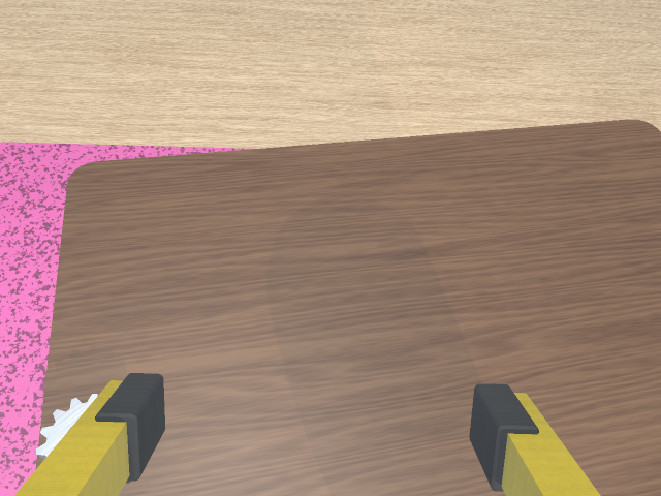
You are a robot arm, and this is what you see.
Between point (5, 425) and point (232, 14), the lens is nearest to point (5, 425).
Point (527, 260) sits 0.9 ft from the camera.
Straight-line distance, point (232, 14) to point (467, 86): 2.1 ft.
Point (467, 86) is at a depth of 4.5 ft.
The z-distance from the camera to point (2, 352) is 0.8 ft.
From the viewpoint of this photo, point (508, 116) is 4.3 ft away.
The camera sees point (274, 83) at a depth of 4.3 ft.
